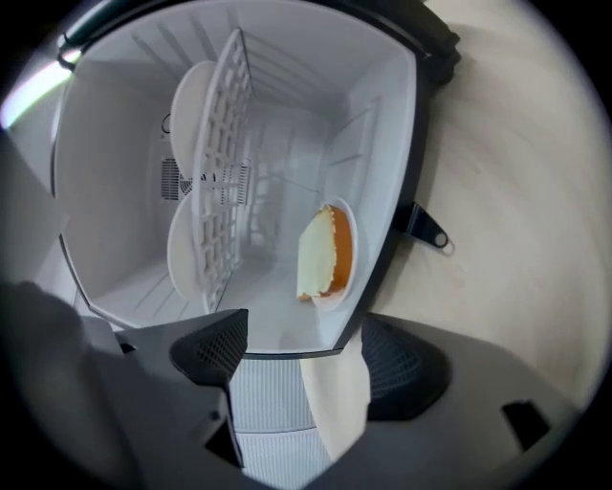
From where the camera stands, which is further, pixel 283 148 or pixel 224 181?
pixel 283 148

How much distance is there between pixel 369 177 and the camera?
137 millimetres

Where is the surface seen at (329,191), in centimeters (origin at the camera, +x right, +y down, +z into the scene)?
(4.0, -8.9, 23.6)

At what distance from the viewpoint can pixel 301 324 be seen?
20.3cm

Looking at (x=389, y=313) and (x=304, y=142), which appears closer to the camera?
(x=389, y=313)

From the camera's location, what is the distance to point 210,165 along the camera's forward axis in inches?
4.98

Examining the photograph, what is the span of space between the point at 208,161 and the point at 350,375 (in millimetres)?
374

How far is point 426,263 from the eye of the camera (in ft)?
0.398

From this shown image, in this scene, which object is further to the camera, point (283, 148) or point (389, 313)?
point (283, 148)

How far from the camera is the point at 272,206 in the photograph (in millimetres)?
296

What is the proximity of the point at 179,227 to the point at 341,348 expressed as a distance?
26.0 cm

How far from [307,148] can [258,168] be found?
0.347 feet

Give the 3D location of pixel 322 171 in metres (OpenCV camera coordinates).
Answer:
(0.033, -0.143, 0.267)

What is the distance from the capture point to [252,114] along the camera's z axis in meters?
0.212

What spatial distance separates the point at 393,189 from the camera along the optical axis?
111mm

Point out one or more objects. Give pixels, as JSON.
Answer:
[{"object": "wire shelf", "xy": [222, 163]}]

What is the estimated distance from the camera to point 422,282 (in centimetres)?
12.3

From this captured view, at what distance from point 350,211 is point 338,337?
164 millimetres
